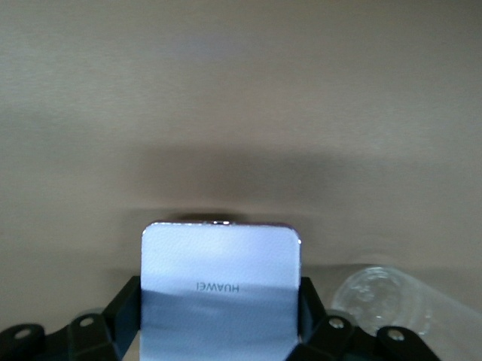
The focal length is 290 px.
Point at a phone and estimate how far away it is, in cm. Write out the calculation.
Pixel: (220, 281)
Endpoints: (141, 290), (297, 292)
Span in pixels = √((297 − 141)² + (292 − 290)²) = 156 px
True span ≈ 7.3 cm
Depth = focal length × true span / span in pixels = 290 × 7.3 / 156 = 13.6 cm
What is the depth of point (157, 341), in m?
0.136
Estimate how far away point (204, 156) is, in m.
0.165
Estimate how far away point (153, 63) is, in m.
0.153
